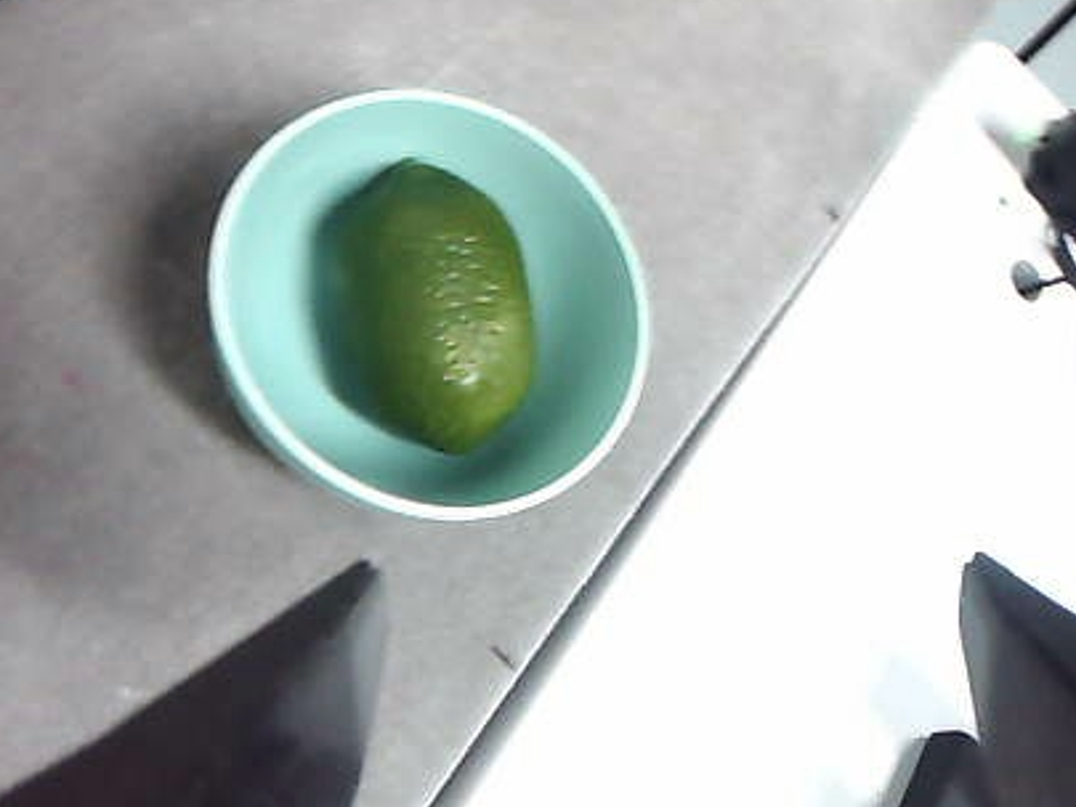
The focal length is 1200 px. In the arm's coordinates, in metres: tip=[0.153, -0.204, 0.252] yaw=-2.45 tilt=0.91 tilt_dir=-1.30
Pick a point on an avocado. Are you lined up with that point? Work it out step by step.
Avocado: pixel (426, 306)
Spot straight below the gripper: (259, 772)
Gap right in the image ≈ 0.018 m
Gap up in the image ≈ 0.114 m
Image right, in the arm's axes = (cos(yaw), sin(yaw)) = (cos(-2.45), sin(-2.45)) = (-0.770, -0.638)
Image up, in the arm's axes = (-sin(yaw), cos(yaw)) = (0.638, -0.770)
Move = gap right * image right + gap up * image up = 0.018 * (-0.770, -0.638) + 0.114 * (0.638, -0.770) = (0.059, -0.099) m
New position = tip + move = (0.153, -0.204) + (0.059, -0.099) = (0.212, -0.303) m
Distance to move = sqrt(0.059^2 + (-0.099)^2) = 0.115 m
Lined up (within 0.02 m)? 0.115 >= 0.02, so no
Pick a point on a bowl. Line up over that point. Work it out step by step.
Bowl: pixel (240, 234)
Spot straight below the gripper: (259, 772)
Gap right in the image ≈ -0.031 m
Gap up in the image ≈ 0.127 m
Image right, in the arm's axes = (cos(yaw), sin(yaw)) = (cos(-2.45), sin(-2.45)) = (-0.770, -0.638)
Image up, in the arm's axes = (-sin(yaw), cos(yaw)) = (0.638, -0.770)
Move = gap right * image right + gap up * image up = -0.031 * (-0.770, -0.638) + 0.127 * (0.638, -0.770) = (0.105, -0.078) m
New position = tip + move = (0.153, -0.204) + (0.105, -0.078) = (0.258, -0.282) m
Distance to move = sqrt(0.105^2 + (-0.078)^2) = 0.131 m
Lined up to begin with (within 0.02 m)? 0.131 >= 0.02, so no
